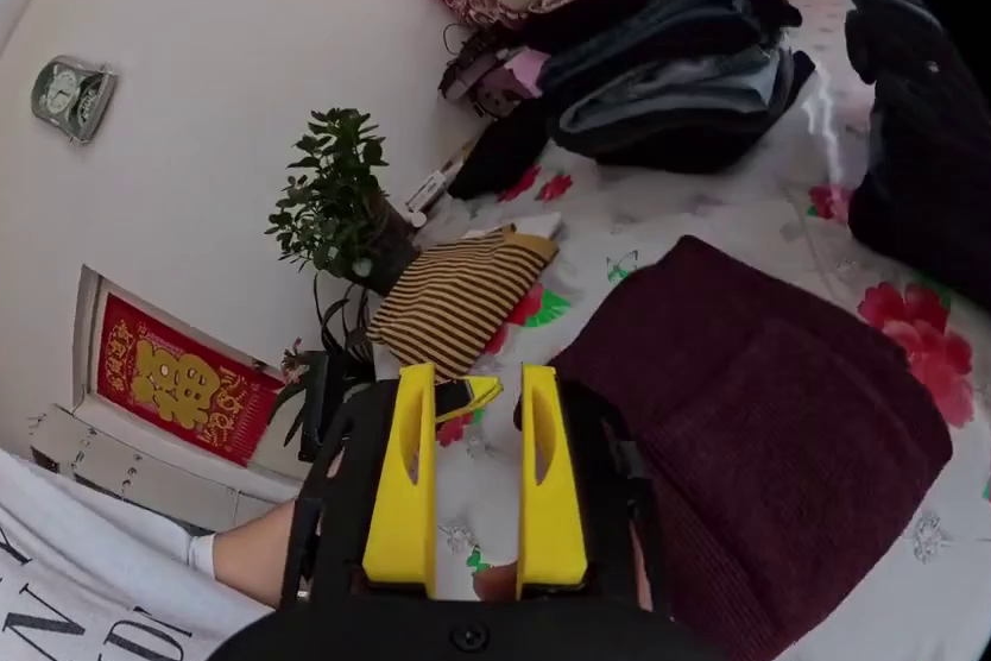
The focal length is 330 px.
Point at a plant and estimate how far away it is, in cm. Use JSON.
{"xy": [327, 216], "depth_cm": 65.1}
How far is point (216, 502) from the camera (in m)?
1.713
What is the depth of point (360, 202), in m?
0.653
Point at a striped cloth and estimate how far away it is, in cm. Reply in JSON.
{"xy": [454, 300], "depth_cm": 47.1}
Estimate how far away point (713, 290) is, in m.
0.233
